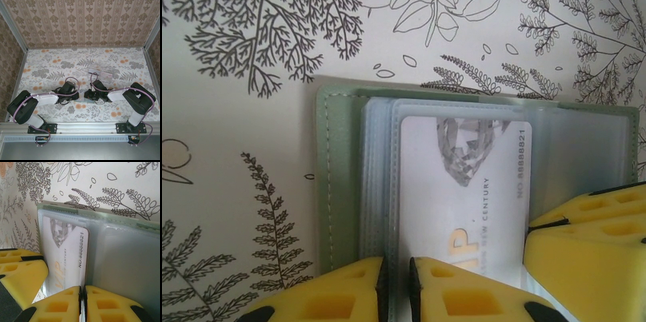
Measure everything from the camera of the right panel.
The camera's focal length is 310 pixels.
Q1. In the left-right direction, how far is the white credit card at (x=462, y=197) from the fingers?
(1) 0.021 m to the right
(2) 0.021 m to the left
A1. 1

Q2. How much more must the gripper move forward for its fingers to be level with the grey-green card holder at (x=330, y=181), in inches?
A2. 0.4 in.

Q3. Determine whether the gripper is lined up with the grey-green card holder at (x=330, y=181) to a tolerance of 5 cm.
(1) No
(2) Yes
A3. 2

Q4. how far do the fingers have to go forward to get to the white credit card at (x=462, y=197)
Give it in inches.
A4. 0.7 in.

